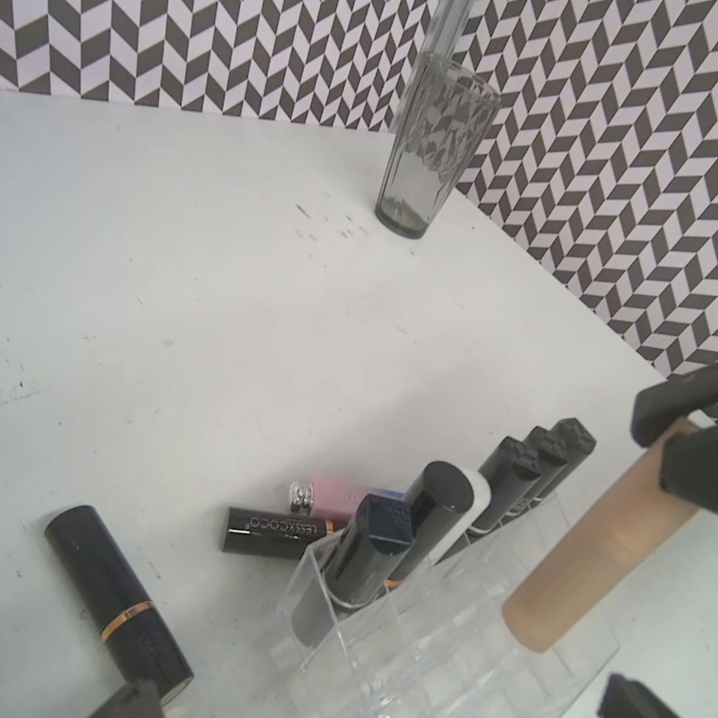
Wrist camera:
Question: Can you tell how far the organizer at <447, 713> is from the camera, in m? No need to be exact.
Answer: 0.23 meters

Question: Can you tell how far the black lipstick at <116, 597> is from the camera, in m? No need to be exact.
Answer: 0.20 meters

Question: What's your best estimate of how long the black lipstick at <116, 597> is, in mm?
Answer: 85 millimeters

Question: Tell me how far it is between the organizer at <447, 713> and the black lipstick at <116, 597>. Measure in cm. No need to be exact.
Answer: 15 centimeters

